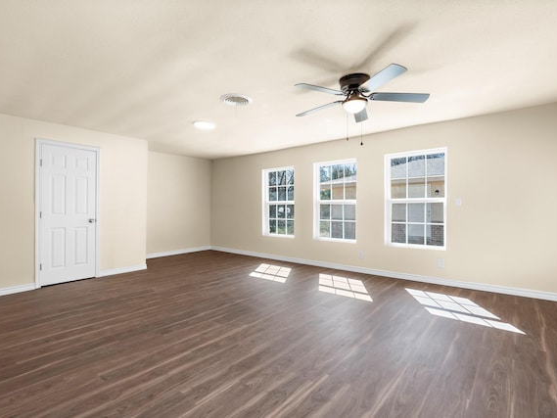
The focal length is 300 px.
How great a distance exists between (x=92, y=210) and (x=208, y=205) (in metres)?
3.42

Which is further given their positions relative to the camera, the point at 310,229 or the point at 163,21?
the point at 310,229

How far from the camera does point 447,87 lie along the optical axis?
3260 mm

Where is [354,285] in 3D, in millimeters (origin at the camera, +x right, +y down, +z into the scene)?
(1147, 1149, 4588)

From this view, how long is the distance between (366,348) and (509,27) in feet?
8.73

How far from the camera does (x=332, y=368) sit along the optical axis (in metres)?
2.26

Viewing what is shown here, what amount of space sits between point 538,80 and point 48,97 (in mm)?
5297

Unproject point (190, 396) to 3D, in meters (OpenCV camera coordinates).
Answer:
(-0.55, 1.18, 1.90)

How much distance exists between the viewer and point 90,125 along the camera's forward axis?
4662 millimetres

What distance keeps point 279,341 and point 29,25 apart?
3118mm

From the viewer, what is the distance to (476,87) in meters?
3.28

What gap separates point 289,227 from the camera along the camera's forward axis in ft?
21.8

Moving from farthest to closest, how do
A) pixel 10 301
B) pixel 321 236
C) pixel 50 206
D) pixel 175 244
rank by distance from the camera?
pixel 175 244 → pixel 321 236 → pixel 50 206 → pixel 10 301

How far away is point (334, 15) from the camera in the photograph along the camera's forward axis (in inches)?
80.5

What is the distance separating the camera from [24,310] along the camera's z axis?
344cm

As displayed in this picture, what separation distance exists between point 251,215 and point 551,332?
5486mm

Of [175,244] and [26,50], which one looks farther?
[175,244]

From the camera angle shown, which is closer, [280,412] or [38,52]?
[280,412]

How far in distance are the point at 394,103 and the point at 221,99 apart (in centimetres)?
208

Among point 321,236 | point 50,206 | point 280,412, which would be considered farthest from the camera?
point 321,236

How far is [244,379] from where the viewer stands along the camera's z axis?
6.89 feet

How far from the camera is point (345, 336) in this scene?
9.23ft

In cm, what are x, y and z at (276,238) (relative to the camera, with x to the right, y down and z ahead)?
(-4, 65, 675)
